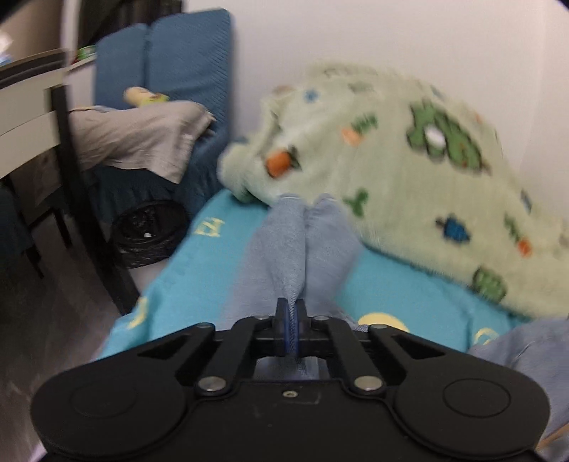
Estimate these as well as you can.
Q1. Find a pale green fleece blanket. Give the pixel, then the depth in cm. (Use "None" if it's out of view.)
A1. (x=409, y=171), 37.1 cm

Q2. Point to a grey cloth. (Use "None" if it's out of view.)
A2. (x=142, y=135)

